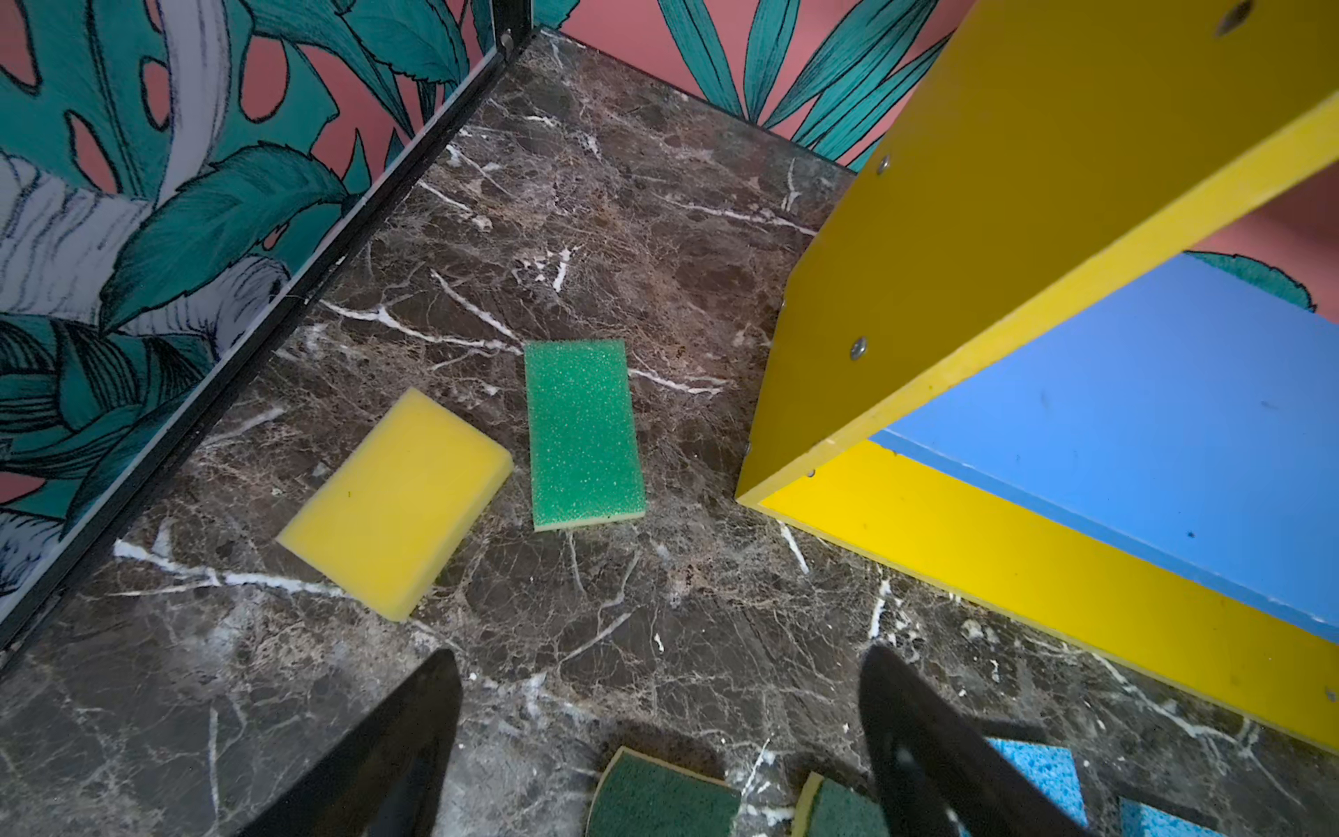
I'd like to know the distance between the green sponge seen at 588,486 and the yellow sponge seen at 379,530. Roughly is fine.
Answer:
I get 4 inches.
